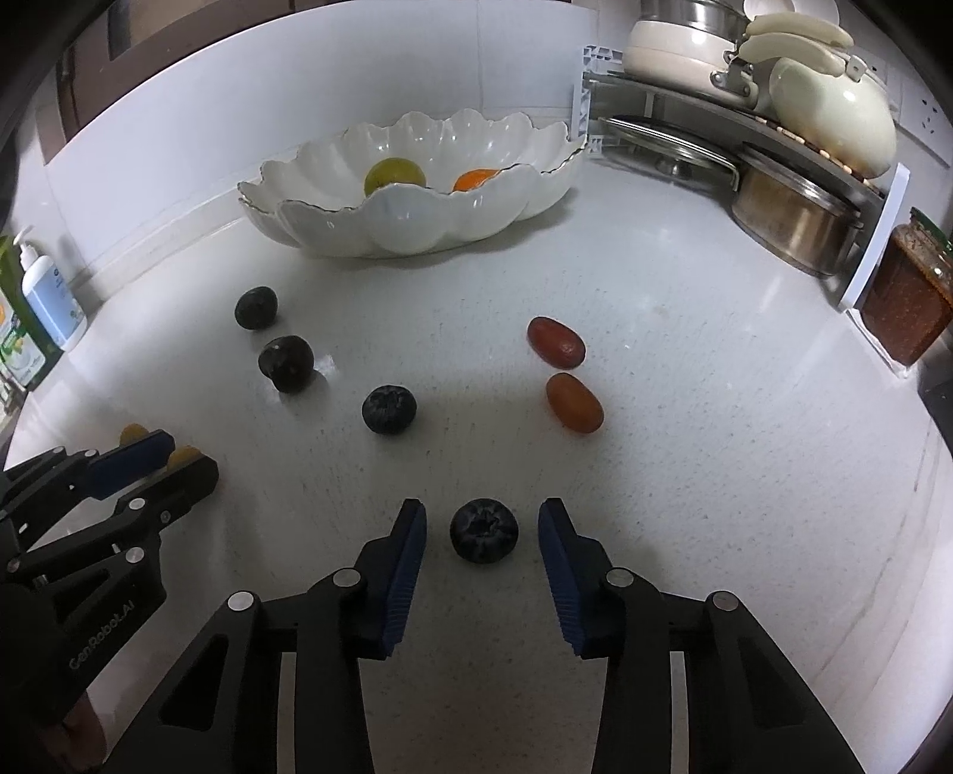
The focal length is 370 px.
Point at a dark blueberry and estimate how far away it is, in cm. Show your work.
Position in the image: (484, 530)
Edge pixels: (455, 549), (511, 512)
Span in the image = √((511 - 455)² + (549 - 512)²) = 67 px
Actual span ≈ 2.2 cm
Distance from the camera = focal length · actual span / span in the image = 370 · 2.2 / 67 = 12.1 cm
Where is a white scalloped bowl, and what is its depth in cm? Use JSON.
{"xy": [408, 213], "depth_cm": 16.7}
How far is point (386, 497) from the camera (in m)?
0.135
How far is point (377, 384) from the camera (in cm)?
16.8
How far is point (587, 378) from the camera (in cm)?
16.7
